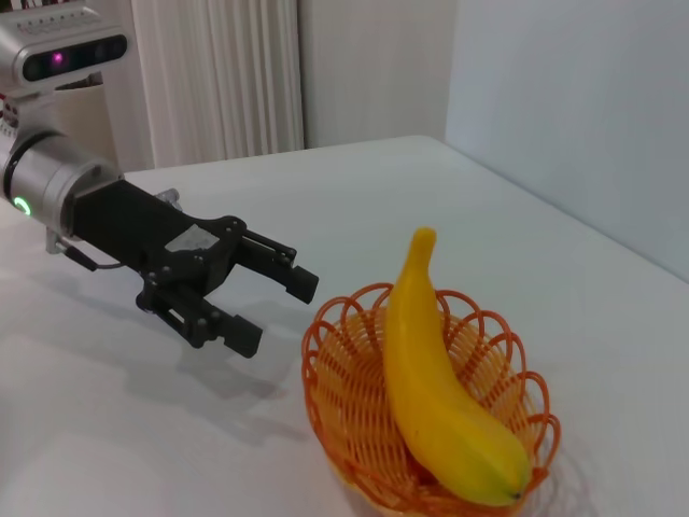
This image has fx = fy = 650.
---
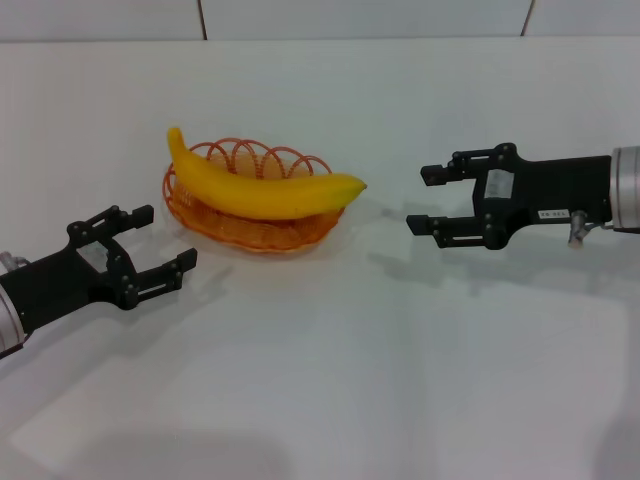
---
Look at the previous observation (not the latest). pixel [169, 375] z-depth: 42 centimetres
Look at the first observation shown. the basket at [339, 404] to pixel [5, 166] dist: 25 centimetres
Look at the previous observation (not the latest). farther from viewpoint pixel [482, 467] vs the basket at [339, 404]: the basket at [339, 404]
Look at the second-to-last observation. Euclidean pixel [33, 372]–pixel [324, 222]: 29 centimetres
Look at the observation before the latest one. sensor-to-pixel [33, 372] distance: 43 centimetres
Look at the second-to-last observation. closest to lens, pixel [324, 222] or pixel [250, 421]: pixel [250, 421]
